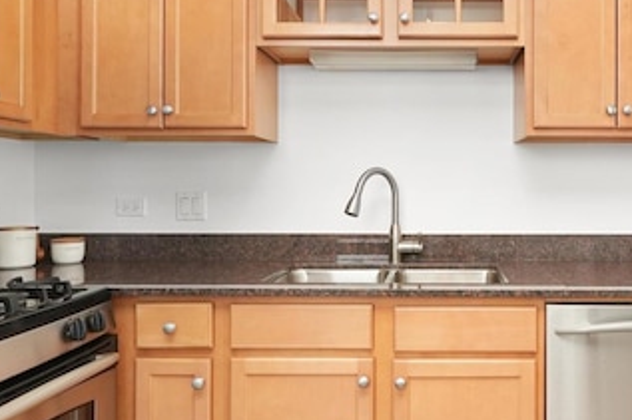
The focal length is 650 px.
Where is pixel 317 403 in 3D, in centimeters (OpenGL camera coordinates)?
(2, -56, -190)

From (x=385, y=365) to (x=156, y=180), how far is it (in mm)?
1253

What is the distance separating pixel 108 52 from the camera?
90.8 inches

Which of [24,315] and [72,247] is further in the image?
[72,247]

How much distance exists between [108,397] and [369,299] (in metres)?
0.76

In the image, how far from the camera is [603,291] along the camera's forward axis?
171 centimetres

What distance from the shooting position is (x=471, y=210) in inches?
95.3

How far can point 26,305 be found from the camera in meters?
1.62

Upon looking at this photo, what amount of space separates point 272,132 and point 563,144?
1.10 m

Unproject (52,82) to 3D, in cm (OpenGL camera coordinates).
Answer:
(-84, 42, -230)

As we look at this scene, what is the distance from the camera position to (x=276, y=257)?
254cm

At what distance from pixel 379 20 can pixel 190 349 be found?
1186 millimetres

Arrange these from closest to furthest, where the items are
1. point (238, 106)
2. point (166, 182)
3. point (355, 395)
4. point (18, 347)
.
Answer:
point (18, 347), point (355, 395), point (238, 106), point (166, 182)

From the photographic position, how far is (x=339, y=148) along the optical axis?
2507mm

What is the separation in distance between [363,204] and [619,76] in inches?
40.9

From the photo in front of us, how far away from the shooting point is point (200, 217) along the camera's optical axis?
261cm

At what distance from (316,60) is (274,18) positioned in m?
0.23

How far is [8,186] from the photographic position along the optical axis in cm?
260

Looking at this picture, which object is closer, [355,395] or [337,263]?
[355,395]

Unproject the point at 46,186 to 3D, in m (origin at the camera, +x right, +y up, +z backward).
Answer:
(-1.01, 0.09, -2.72)

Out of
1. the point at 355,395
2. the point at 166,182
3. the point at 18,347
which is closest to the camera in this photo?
the point at 18,347

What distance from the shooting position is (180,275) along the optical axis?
218cm

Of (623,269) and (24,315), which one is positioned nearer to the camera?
(24,315)
